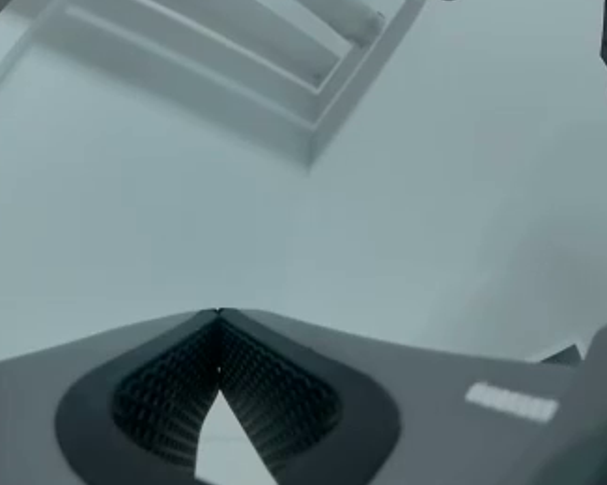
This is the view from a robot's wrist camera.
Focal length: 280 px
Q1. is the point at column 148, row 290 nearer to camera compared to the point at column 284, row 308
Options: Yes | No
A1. Yes

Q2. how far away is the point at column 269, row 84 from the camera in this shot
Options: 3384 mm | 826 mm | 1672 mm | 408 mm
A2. 826 mm

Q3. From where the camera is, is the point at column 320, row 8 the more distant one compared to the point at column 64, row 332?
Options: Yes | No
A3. Yes

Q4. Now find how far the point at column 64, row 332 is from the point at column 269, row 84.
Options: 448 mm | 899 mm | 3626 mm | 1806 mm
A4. 899 mm

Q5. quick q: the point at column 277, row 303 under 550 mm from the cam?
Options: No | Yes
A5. No

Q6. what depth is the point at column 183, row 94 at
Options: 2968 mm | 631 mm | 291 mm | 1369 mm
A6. 631 mm

